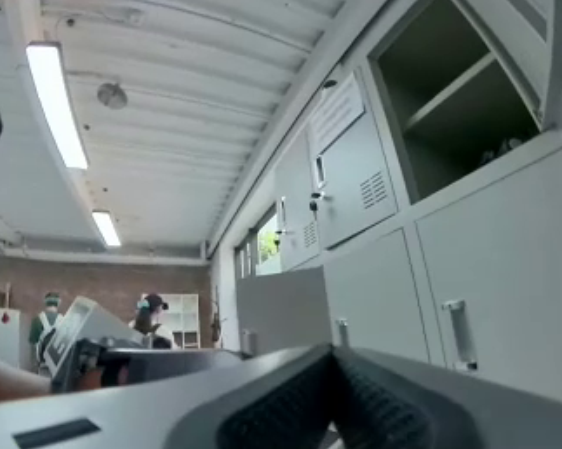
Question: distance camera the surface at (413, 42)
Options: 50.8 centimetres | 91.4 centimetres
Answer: 50.8 centimetres

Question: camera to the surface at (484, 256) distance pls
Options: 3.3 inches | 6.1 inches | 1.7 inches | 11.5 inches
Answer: 11.5 inches

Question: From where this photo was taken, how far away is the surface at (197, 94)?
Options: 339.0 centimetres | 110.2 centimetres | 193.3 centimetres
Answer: 193.3 centimetres

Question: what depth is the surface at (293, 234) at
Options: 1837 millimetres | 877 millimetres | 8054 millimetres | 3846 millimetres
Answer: 877 millimetres

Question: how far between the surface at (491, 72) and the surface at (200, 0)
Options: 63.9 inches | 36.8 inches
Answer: 63.9 inches

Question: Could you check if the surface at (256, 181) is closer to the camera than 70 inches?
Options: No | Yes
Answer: No

